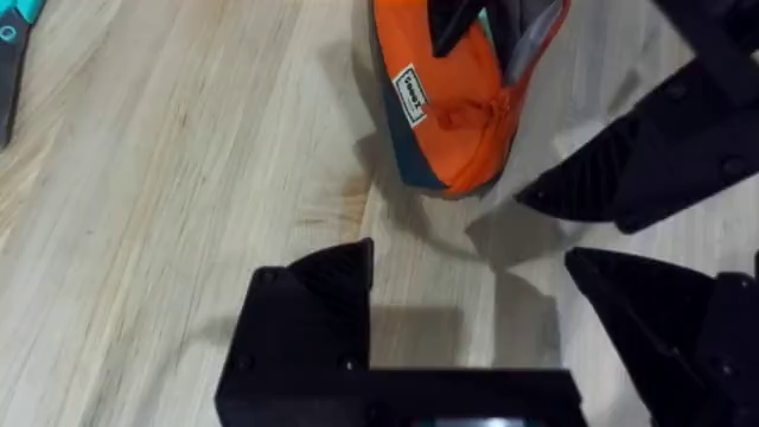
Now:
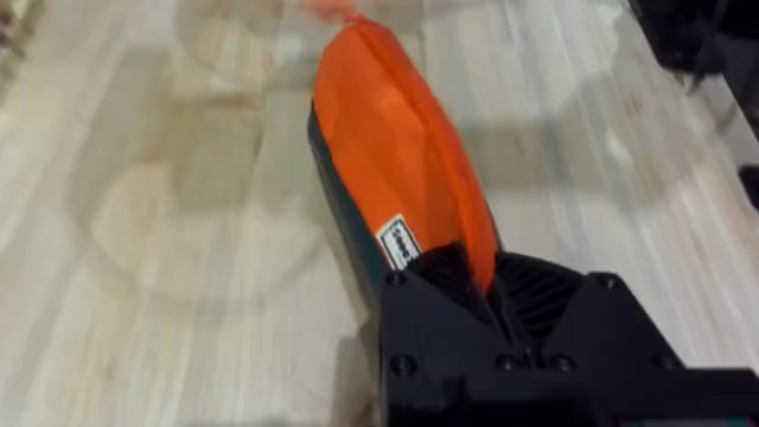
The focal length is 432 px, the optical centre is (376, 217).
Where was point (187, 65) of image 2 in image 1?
out of view
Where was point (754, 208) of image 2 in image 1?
out of view
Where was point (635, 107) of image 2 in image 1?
out of view
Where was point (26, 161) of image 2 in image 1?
out of view
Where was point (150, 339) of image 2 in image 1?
[209, 107]
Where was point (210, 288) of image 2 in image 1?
[259, 79]
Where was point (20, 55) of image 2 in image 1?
out of view
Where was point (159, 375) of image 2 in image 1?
[214, 133]
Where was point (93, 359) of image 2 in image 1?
[168, 113]
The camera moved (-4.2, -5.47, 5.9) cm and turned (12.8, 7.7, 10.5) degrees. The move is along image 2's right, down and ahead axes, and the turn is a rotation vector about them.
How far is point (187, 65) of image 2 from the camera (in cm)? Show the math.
Same point in image 1: out of view, so can't triangulate
Depth ≈ 35.8 cm
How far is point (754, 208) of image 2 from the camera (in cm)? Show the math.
Same point in image 1: out of view, so can't triangulate
Depth ≈ 35.6 cm
